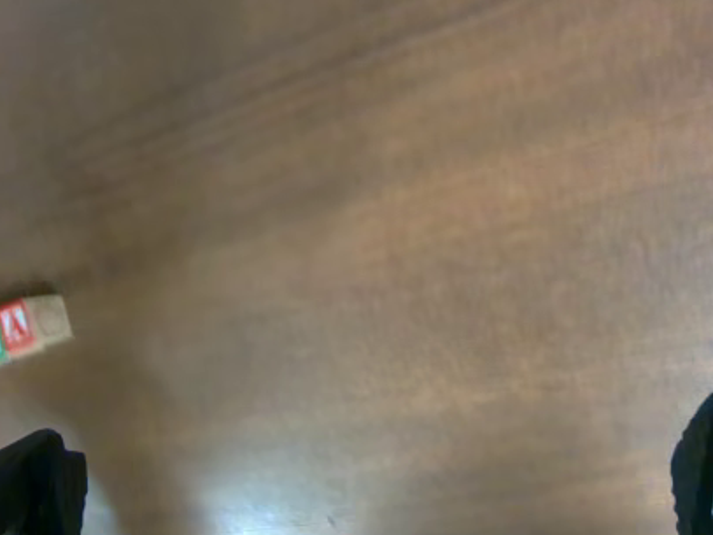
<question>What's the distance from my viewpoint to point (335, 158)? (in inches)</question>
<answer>Close to 12.4 in.</answer>
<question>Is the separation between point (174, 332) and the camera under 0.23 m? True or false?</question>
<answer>False</answer>
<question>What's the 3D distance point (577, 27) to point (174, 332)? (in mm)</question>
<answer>My estimate is 287 mm.</answer>
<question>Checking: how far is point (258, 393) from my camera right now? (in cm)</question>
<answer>Approximately 34.4 cm.</answer>
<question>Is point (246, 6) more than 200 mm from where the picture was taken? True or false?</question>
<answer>True</answer>
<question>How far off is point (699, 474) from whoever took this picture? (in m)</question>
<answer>Looks like 0.086 m.</answer>
